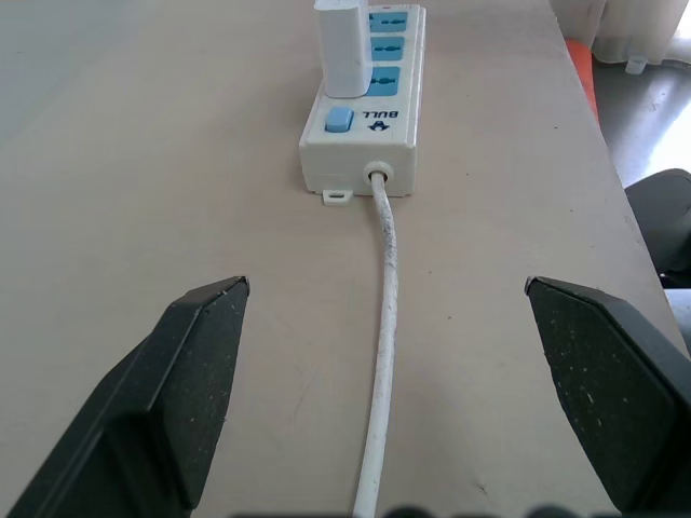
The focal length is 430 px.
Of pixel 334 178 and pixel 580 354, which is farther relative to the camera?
pixel 334 178

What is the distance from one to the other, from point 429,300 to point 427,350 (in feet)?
0.077

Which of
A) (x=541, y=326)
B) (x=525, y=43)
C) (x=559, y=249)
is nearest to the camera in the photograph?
(x=541, y=326)

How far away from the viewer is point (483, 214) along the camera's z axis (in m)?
0.210

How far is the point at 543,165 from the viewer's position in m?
0.232

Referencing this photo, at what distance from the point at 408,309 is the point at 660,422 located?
0.386 feet

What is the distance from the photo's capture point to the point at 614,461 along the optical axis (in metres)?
0.070

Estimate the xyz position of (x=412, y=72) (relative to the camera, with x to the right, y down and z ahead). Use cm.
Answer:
(3.8, -10.5, 23.7)

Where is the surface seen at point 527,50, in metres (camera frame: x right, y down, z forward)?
(0.135, -0.157, 0.313)

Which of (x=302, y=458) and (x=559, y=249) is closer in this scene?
(x=302, y=458)

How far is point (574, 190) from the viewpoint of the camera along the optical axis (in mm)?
218

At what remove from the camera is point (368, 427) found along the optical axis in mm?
145

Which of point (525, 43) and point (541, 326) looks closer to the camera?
point (541, 326)

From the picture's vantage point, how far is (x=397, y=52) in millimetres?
250

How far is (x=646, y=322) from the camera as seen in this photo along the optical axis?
7.0 cm

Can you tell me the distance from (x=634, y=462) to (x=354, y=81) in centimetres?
20.1

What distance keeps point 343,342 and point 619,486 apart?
11.1cm

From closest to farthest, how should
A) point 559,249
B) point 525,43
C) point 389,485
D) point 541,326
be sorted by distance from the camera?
point 541,326 → point 389,485 → point 559,249 → point 525,43

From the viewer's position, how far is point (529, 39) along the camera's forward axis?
1.061 feet

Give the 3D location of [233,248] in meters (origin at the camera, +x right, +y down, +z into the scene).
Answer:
(-0.056, -0.006, 0.214)

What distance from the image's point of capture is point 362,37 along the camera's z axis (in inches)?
8.20

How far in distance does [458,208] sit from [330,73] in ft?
0.313
